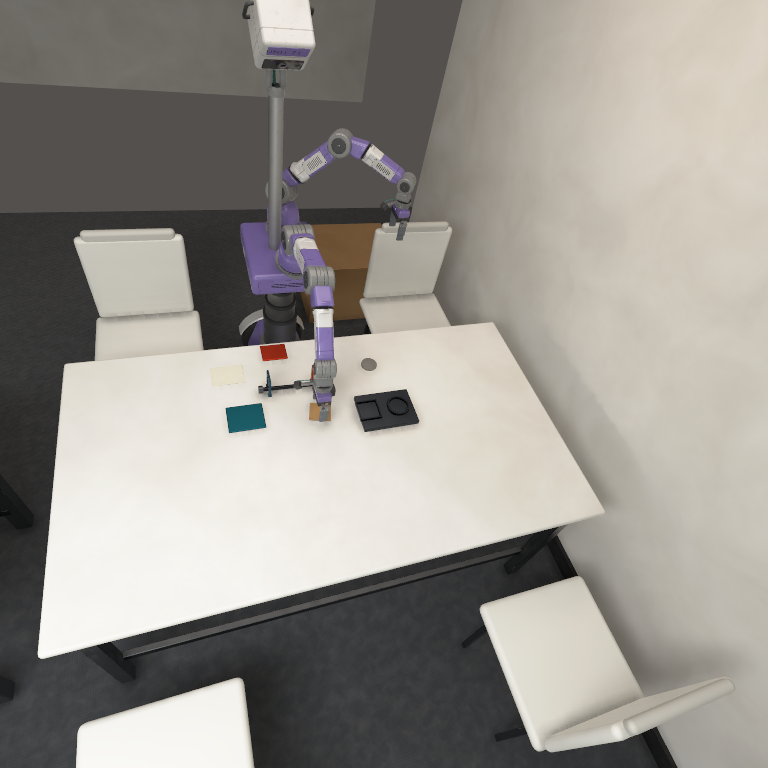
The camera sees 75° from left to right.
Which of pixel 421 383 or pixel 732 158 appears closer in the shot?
pixel 732 158

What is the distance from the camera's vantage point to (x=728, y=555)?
162.4cm

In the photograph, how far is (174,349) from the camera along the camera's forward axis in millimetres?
2329

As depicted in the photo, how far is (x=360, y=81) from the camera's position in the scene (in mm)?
5311

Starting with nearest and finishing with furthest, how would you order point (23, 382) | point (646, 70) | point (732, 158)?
point (732, 158) < point (646, 70) < point (23, 382)

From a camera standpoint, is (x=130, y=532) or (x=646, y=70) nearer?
(x=130, y=532)

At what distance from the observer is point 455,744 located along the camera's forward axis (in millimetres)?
1932

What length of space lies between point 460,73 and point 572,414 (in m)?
1.972

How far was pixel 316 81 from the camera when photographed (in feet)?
17.009

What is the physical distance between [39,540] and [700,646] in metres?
2.609

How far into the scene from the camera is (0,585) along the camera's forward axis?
200.2 centimetres

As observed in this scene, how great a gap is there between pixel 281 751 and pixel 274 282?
1.758m

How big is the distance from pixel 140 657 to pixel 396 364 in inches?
59.55

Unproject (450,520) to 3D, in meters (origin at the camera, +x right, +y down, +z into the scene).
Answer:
(0.225, 0.463, 1.706)

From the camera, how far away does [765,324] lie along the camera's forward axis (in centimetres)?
142.8

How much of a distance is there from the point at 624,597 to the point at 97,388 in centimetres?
221.8

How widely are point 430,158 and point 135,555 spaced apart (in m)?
2.839

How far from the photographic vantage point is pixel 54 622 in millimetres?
1323

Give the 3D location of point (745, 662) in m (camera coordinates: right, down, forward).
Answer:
(1.159, 0.893, 1.615)

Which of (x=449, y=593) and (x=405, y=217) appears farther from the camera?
(x=449, y=593)

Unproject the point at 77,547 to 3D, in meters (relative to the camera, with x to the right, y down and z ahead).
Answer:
(-0.882, 0.470, 1.448)

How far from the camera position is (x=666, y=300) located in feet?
5.656

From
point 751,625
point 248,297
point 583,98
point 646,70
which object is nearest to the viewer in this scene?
point 751,625
